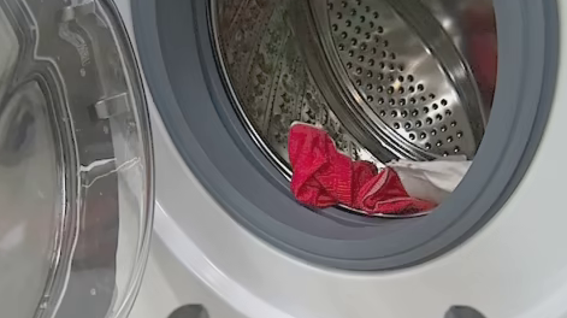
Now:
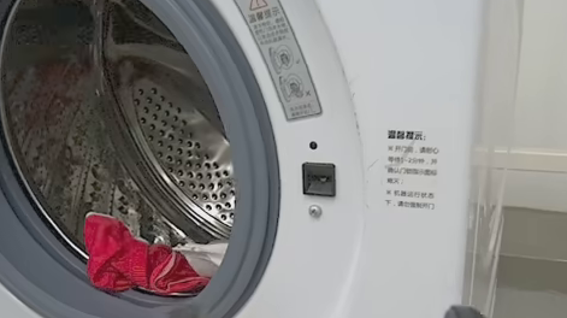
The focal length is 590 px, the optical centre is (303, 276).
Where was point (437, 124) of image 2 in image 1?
out of view
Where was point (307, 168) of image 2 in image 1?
out of view
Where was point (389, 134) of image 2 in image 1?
out of view
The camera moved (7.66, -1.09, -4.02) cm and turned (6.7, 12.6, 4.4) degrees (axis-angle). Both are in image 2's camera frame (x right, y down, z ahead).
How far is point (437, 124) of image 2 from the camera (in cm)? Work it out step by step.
Match in image 1: out of view, so can't triangulate
Depth ~ 33.3 cm
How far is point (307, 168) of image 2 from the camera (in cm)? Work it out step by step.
Match in image 1: out of view, so can't triangulate
Depth ~ 39.1 cm
